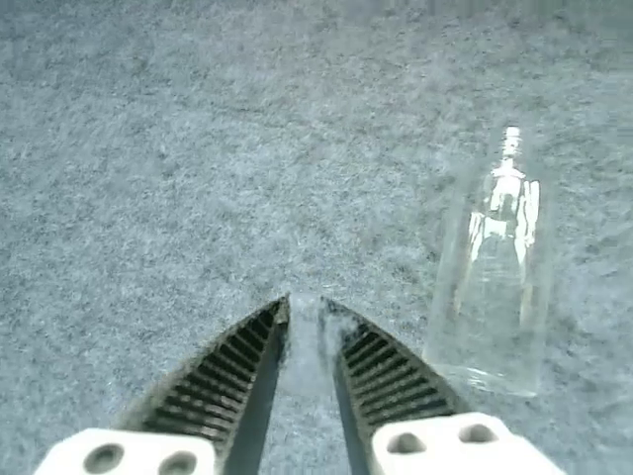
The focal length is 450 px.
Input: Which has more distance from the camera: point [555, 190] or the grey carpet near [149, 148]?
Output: the grey carpet near [149, 148]
